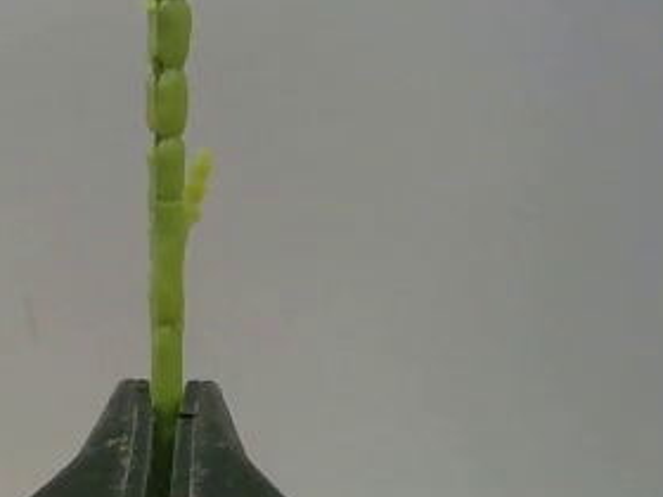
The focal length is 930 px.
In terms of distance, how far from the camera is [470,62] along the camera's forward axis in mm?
407

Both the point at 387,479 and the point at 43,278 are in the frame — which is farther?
the point at 387,479

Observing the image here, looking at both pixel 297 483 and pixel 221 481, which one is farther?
pixel 297 483

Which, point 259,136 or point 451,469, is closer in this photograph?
point 259,136

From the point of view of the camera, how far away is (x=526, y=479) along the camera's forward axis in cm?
49.5

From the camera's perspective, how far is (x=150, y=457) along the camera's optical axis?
0.107 m

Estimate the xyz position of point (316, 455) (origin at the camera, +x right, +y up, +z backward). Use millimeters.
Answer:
(-9, -107, -480)

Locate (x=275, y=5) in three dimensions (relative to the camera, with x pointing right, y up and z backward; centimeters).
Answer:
(-2.4, 10.1, -39.2)

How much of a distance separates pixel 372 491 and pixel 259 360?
0.324ft

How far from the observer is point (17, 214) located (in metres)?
0.416

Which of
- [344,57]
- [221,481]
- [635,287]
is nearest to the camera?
[221,481]

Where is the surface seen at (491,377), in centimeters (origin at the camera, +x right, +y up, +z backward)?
(7.7, -6.4, -46.9)

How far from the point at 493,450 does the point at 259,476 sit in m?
0.403

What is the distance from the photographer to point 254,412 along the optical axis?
18.39 inches

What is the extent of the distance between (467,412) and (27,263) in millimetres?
229

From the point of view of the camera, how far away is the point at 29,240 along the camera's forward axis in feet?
1.383

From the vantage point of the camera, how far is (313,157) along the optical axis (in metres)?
0.417

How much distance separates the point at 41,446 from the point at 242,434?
10.5 centimetres

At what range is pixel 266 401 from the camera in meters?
0.465

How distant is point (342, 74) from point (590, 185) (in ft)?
0.404

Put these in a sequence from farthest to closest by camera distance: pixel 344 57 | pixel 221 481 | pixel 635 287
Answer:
pixel 635 287
pixel 344 57
pixel 221 481

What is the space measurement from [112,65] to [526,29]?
175 mm

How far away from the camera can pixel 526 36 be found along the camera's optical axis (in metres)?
0.405
